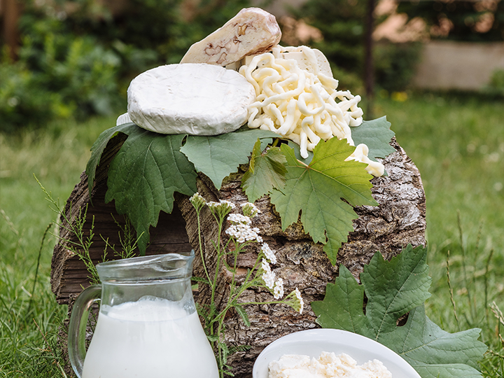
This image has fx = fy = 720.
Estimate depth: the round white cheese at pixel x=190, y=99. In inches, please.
26.9 in
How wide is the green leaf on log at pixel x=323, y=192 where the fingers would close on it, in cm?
10.9 cm
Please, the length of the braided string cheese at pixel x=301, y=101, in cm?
16.7 cm
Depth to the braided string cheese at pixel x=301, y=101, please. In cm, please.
68.0 cm
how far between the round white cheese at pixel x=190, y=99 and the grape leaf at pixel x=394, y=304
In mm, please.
275 mm
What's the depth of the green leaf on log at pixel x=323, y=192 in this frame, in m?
0.666 m
